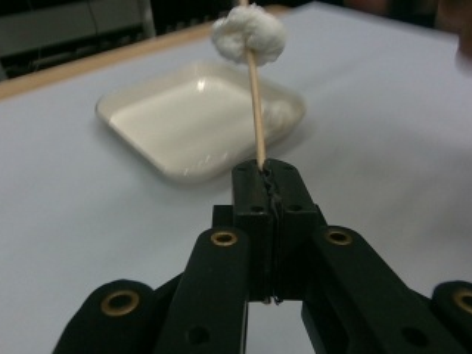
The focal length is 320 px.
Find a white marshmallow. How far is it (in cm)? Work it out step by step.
Position in the image: (251, 28)
Edges: (213, 31), (285, 36)
Apparent span = √((285 - 213)² + (36 - 31)²) = 72 px
Real span ≈ 4.0 cm
Distance from the camera = focal length × real span / apparent span = 320 × 4.0 / 72 = 17.8 cm
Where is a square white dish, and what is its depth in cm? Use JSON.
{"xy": [180, 115], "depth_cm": 30.6}
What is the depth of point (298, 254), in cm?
7.7
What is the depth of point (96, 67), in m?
0.43
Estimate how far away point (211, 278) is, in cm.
6.0
